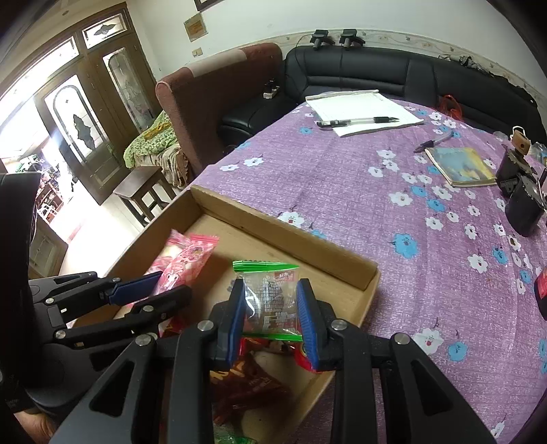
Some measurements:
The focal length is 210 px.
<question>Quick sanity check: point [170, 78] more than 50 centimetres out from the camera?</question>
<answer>Yep.</answer>
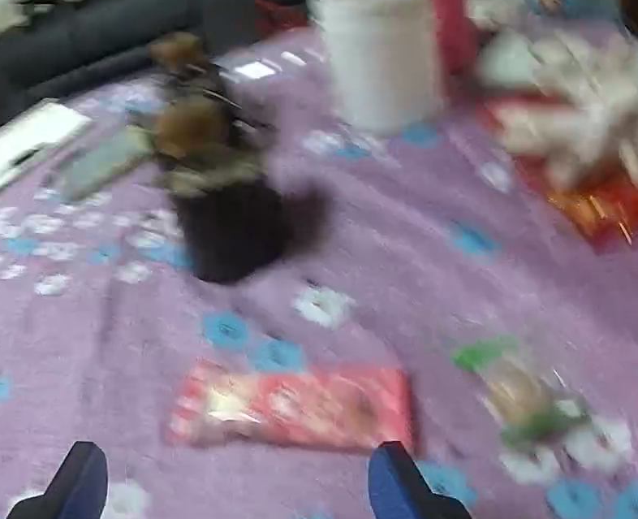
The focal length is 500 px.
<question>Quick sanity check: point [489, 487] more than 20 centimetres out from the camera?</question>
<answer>Nope.</answer>
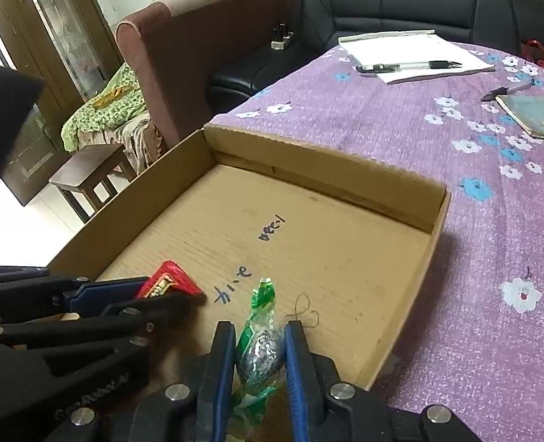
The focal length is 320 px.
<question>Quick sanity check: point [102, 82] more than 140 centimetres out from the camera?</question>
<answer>Yep.</answer>
